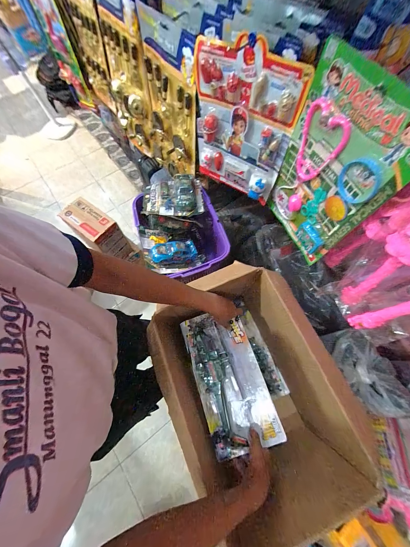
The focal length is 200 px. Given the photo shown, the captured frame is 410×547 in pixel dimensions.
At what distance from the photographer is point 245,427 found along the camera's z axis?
49.5cm

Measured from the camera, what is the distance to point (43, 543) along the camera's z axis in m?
0.18

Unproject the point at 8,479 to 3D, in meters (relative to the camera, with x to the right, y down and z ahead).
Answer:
(-0.157, 0.165, 0.159)

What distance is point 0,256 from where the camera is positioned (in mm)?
187

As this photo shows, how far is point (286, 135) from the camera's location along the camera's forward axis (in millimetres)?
512

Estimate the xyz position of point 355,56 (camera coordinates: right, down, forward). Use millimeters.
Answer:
(242, -348, 319)

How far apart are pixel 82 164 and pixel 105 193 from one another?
547 millimetres

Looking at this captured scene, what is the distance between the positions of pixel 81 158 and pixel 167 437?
2.73 metres

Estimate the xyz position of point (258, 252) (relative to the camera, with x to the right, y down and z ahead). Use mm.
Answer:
(274, -105, 1017)

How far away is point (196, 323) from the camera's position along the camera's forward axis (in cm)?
60.3

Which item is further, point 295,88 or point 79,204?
point 79,204

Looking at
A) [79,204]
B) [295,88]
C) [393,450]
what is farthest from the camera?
[79,204]

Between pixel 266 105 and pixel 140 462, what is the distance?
1642mm

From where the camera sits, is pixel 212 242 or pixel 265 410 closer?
pixel 265 410

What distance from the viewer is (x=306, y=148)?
478 millimetres

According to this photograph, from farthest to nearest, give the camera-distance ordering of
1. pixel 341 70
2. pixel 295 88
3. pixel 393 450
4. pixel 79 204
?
pixel 79 204, pixel 393 450, pixel 295 88, pixel 341 70

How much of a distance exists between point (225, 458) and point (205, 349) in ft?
0.85

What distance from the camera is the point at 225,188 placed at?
1.02 meters

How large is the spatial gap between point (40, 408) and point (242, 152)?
2.365 feet

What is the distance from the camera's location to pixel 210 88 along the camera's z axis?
539 millimetres

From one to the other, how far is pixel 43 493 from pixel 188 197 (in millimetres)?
727

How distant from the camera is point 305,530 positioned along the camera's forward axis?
34.8cm

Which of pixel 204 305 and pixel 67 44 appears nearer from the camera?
pixel 204 305
